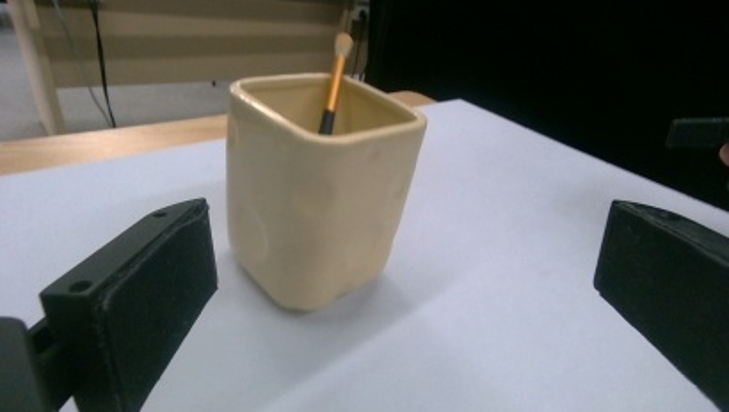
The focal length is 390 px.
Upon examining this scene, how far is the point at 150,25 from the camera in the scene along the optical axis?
4.327ft

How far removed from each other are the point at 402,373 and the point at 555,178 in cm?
34.1

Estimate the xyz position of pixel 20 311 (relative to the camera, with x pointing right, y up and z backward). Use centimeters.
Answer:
(-17.3, -5.3, -19.2)

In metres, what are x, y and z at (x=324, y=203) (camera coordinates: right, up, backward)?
(-0.018, 0.001, -0.175)

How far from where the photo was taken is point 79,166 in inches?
11.98

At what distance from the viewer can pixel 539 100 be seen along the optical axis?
115.1cm

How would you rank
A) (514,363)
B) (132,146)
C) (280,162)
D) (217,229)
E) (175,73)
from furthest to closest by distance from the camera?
(175,73) > (132,146) > (217,229) > (514,363) > (280,162)

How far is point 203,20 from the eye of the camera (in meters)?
1.425

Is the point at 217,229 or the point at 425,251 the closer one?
the point at 217,229

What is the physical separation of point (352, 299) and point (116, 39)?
57.26 inches

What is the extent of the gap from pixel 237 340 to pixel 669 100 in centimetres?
114.0

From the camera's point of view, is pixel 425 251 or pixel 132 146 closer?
pixel 425 251

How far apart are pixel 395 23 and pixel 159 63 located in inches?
34.80

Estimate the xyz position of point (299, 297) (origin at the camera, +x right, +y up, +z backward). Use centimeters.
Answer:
(-3.5, -5.0, -20.9)

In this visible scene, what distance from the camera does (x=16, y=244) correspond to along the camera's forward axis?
0.227 m

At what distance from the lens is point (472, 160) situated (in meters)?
0.450

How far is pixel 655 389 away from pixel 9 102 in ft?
8.252

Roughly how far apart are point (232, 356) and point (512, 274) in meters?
0.204

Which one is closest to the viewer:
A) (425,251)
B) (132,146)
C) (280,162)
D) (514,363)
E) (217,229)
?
(280,162)

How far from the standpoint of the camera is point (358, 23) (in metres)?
1.817

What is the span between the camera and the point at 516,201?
38.7 centimetres

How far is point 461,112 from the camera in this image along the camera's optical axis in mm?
593

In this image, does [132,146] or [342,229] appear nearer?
[342,229]
